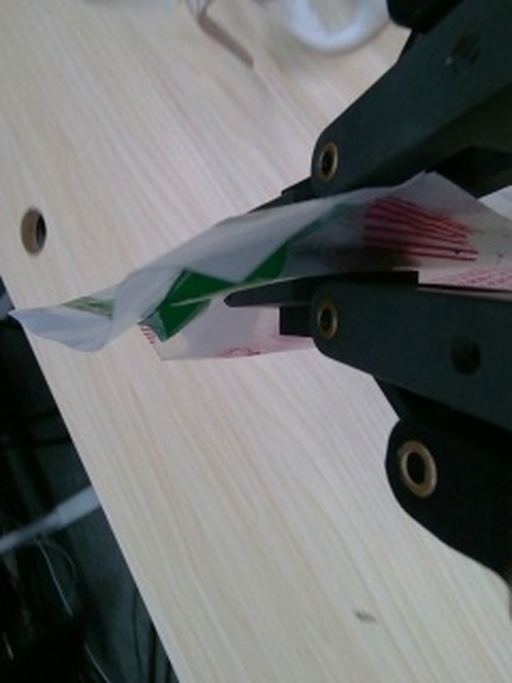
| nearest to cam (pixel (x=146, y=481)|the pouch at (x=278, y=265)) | the pouch at (x=278, y=265) |
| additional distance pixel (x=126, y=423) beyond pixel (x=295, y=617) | 3.1 in |
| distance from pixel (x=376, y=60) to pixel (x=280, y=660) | 16.8 in |
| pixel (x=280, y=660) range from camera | 14.6 in |
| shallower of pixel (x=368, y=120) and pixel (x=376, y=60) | pixel (x=368, y=120) |
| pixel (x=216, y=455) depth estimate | 14.9 in |
